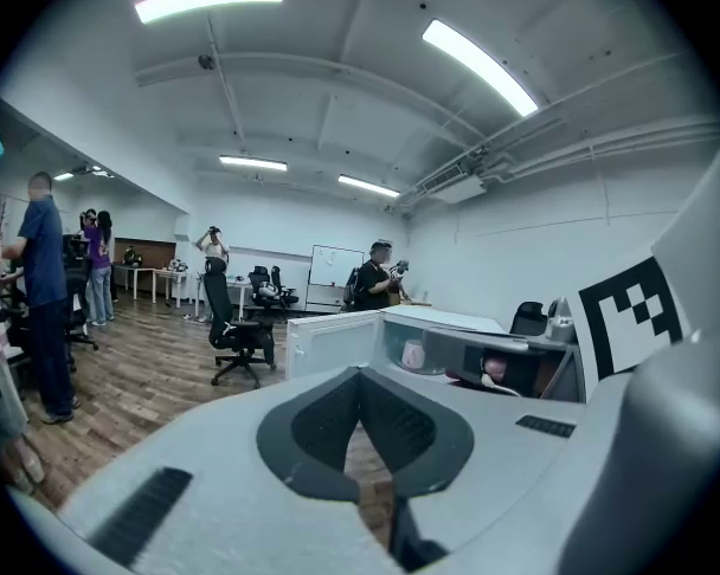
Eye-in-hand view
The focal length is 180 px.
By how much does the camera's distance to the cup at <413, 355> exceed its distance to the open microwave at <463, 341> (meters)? My estimate is 0.51 metres.
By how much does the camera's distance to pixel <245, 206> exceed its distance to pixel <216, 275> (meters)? My estimate is 2.10 metres.
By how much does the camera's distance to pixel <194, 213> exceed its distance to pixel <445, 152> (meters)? My estimate is 0.53 metres.
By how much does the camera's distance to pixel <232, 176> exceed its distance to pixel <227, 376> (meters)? My estimate is 1.80 metres.
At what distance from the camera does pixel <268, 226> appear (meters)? Approximately 3.71 metres.
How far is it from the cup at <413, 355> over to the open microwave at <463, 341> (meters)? approx 0.56 metres
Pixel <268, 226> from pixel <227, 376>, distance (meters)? Around 3.34 metres.
